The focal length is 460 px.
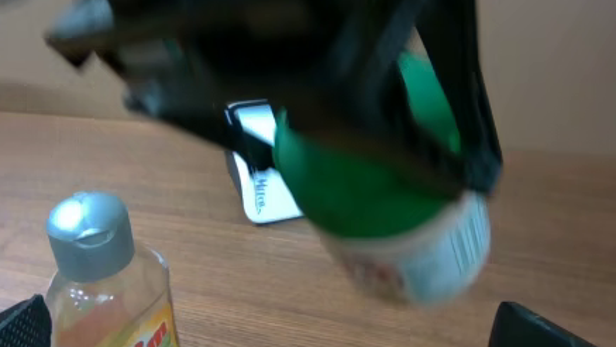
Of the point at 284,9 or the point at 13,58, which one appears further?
the point at 13,58

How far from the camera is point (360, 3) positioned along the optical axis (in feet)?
0.229

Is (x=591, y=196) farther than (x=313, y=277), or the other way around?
(x=591, y=196)

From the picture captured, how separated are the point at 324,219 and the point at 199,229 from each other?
0.320 meters

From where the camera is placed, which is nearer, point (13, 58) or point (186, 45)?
point (186, 45)

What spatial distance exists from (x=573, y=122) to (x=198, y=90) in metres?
0.599

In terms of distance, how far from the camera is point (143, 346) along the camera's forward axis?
0.196 metres

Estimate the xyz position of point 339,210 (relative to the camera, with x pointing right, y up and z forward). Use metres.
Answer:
(0.009, -0.012, 0.146)

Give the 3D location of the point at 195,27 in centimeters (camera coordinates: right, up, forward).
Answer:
(-2.0, 2.6, 7.8)

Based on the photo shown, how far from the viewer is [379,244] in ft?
0.496

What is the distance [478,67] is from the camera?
0.402 feet

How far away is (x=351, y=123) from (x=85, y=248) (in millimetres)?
130

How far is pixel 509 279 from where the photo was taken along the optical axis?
392 mm

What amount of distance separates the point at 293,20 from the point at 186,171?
1.658ft

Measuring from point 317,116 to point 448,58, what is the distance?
5.0 centimetres

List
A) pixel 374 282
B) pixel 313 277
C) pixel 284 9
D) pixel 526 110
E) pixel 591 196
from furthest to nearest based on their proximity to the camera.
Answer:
1. pixel 526 110
2. pixel 591 196
3. pixel 313 277
4. pixel 374 282
5. pixel 284 9

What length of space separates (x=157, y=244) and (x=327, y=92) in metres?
0.382

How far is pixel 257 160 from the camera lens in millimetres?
155

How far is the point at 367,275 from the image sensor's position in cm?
16.6

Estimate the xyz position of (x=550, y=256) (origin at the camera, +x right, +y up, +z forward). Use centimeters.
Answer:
(21.2, -7.2, 42.2)

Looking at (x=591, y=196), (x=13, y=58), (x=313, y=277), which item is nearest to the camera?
(x=313, y=277)

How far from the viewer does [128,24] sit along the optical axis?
0.288ft

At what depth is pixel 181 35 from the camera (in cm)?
8.2
